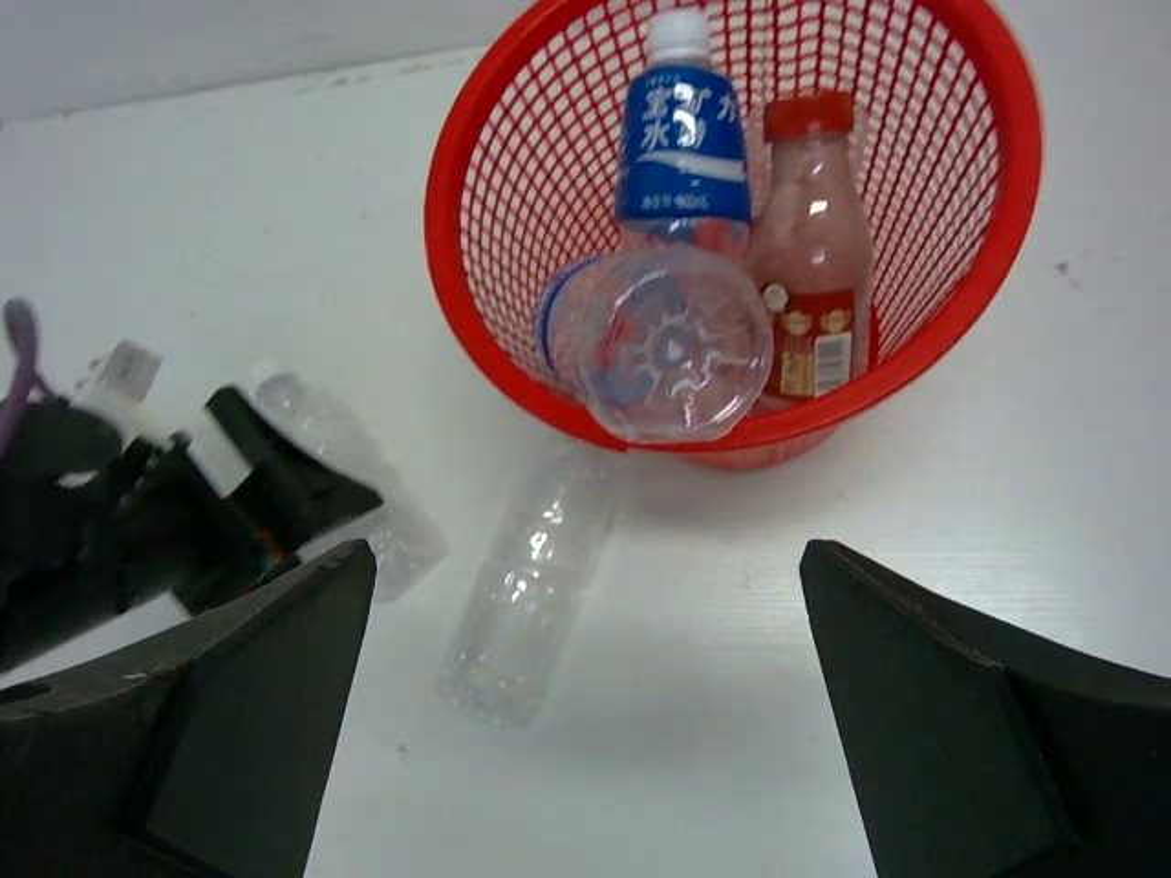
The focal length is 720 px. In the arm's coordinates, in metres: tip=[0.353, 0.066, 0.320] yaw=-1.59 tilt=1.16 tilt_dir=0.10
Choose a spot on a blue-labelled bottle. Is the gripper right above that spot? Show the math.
Blue-labelled bottle: at (685, 156)
Going straight down, the gripper lands at: (728, 628)
Error right in the image ≈ 0.010 m (as if seen from straight overhead; perspective puts the point's pixel left of the landing spot)
Error up in the image ≈ 0.204 m
Image right, in the arm's axes = (cos(yaw), sin(yaw)) = (cos(-1.59), sin(-1.59)) = (-0.019, -1.000)
Image up, in the arm's axes = (-sin(yaw), cos(yaw)) = (1.000, -0.019)
Move = error right × image right + error up × image up = 0.010 × (-0.019, -1.000) + 0.204 × (1.000, -0.019) = (0.204, -0.014) m
New position = tip + move = (0.353, 0.066) + (0.204, -0.014) = (0.557, 0.052) m
Distance to move = √(0.204² + (-0.014)²) = 0.204 m
Lined up (within 0.02 m)? 0.204 ≥ 0.02, so no
